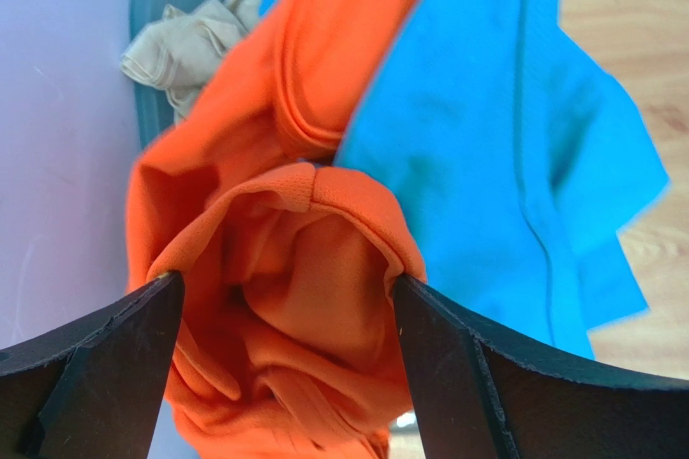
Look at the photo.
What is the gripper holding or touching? An orange piece of fabric
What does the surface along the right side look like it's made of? Light wood
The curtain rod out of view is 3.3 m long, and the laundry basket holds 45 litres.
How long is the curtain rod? 3.3 m
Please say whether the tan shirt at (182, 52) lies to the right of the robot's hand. no
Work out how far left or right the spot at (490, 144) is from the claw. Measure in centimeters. 8.3 right
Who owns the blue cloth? Can't tell from the photo
